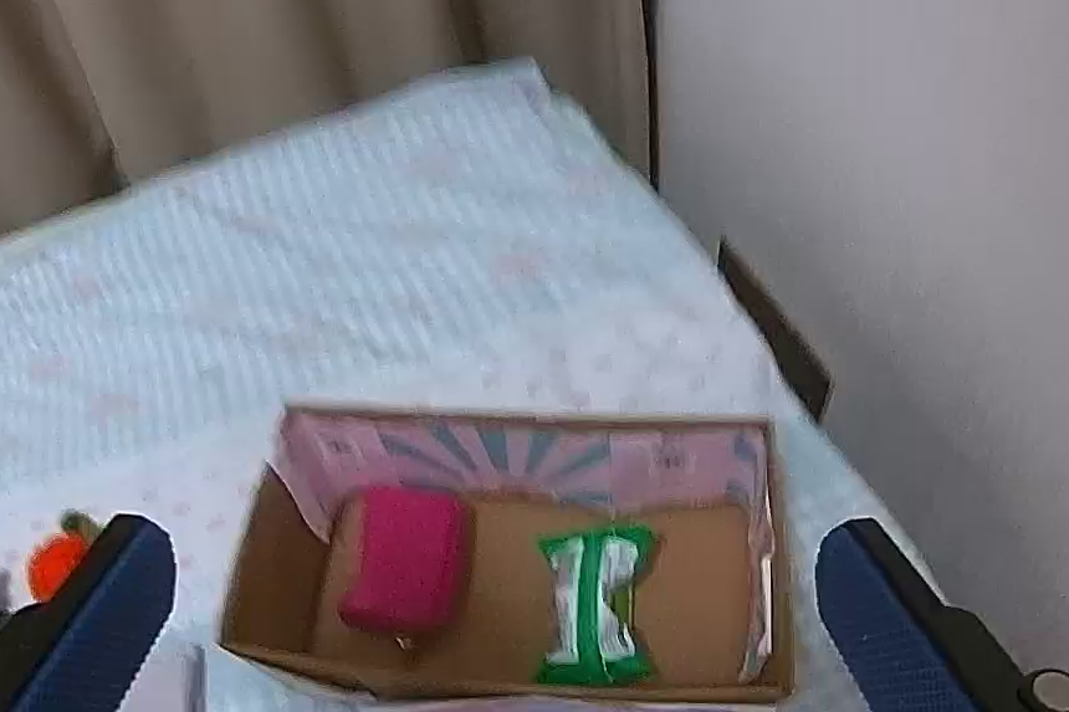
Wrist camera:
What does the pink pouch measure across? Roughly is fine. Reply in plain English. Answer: I'd say 7 centimeters.
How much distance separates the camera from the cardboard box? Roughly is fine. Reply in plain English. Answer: 37 centimeters.
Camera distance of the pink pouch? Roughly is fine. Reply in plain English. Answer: Roughly 46 centimeters from the viewpoint.
